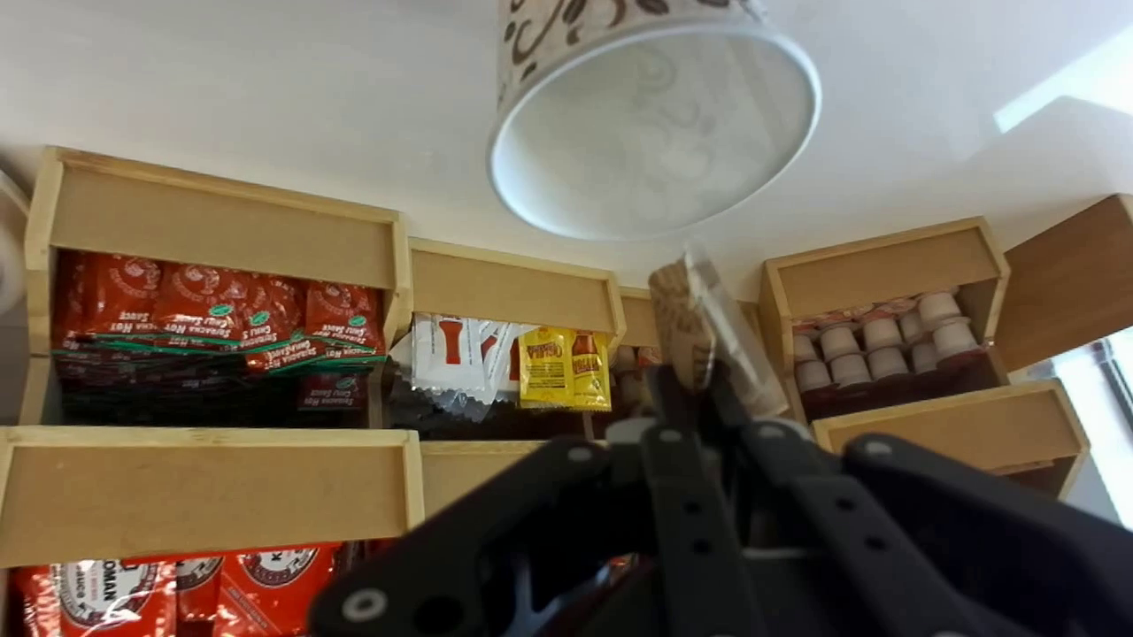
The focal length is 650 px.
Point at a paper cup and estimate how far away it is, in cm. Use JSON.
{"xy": [658, 98], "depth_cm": 22.6}
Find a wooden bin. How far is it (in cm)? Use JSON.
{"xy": [119, 206], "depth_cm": 30.7}
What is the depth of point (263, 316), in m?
0.33
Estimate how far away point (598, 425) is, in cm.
53.6
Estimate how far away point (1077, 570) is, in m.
0.09
